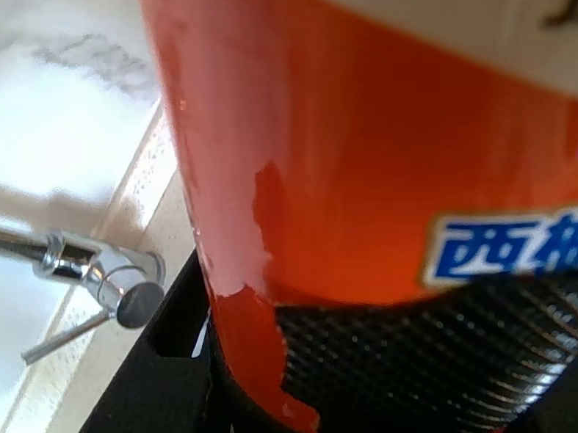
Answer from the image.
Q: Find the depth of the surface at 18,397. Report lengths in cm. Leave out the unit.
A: 49.0
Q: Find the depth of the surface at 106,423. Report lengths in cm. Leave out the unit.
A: 7.5
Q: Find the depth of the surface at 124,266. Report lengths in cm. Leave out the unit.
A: 41.3
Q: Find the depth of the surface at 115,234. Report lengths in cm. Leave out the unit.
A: 48.5
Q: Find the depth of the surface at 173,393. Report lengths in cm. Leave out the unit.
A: 8.0
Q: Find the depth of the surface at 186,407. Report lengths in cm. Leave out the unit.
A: 7.7
